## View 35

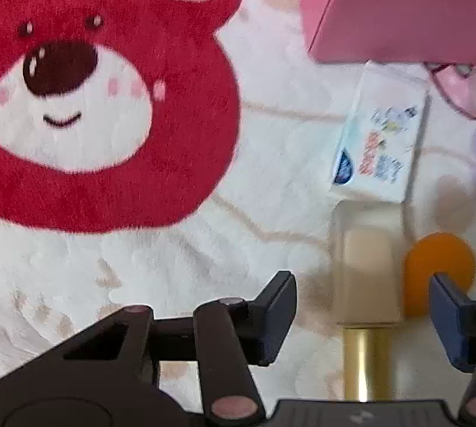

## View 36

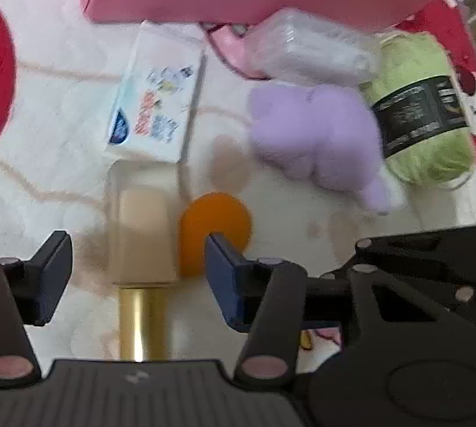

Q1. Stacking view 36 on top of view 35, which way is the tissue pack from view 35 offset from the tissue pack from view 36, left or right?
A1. Right.

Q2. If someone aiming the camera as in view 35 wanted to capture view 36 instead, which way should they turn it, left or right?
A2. Right.

